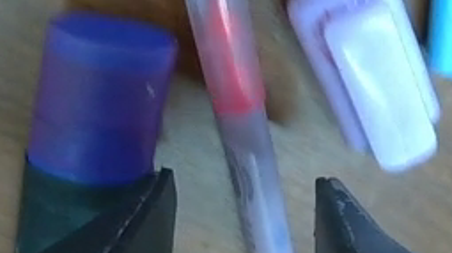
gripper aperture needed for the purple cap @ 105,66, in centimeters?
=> 2.5 centimeters
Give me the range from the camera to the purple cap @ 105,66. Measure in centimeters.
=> 13.5 centimeters
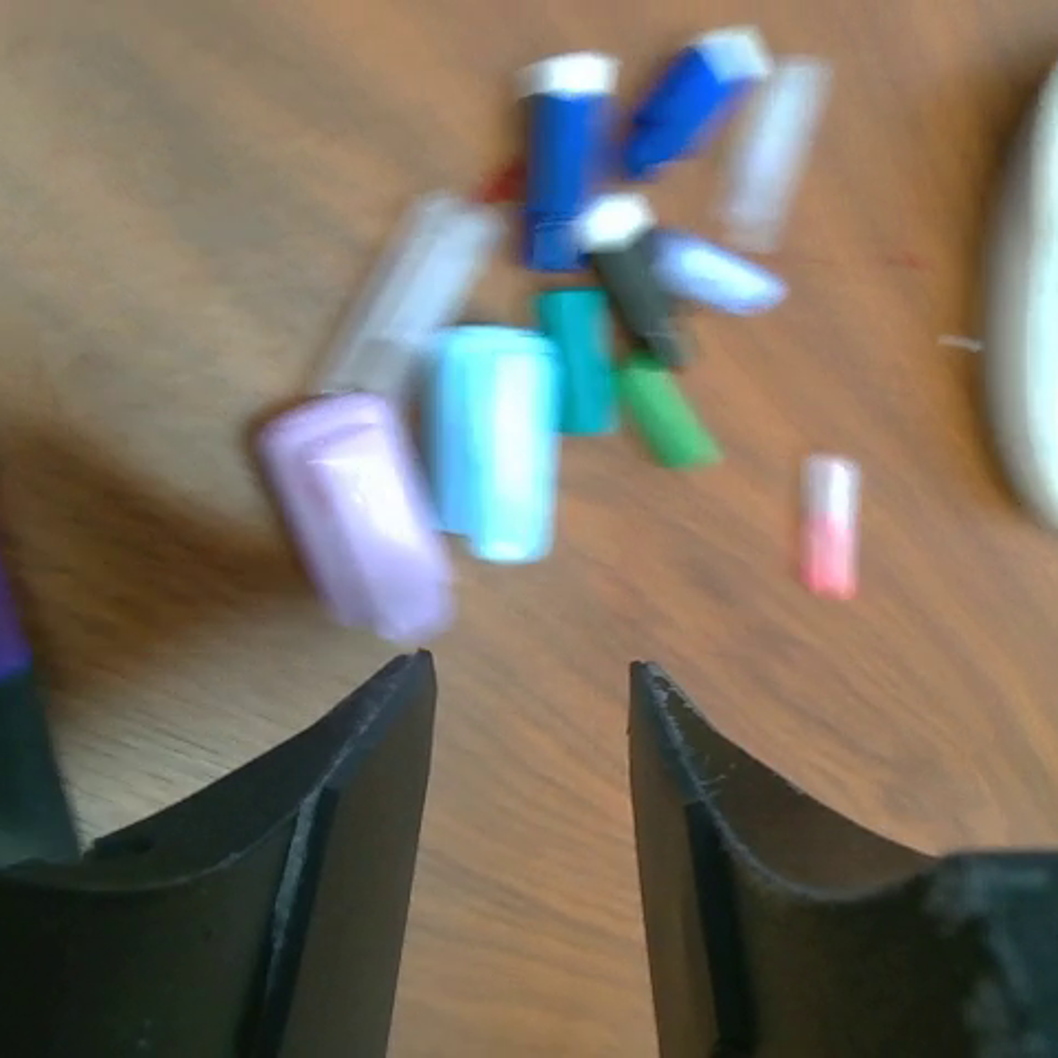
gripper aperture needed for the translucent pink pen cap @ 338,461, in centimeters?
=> 2.4 centimeters
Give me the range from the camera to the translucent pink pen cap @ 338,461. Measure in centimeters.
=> 14.7 centimeters
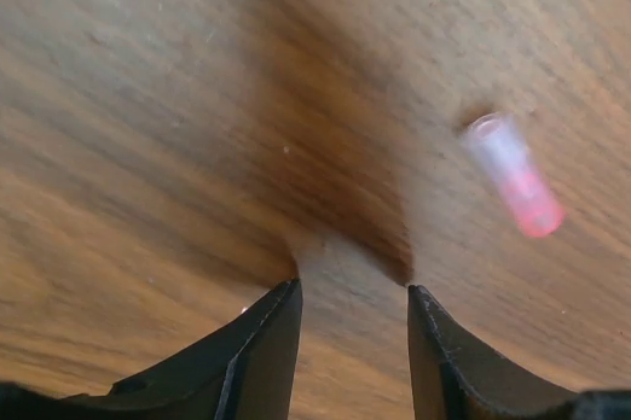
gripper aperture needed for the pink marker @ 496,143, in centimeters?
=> 1.2 centimeters
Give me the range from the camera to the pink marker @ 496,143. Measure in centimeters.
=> 13.3 centimeters
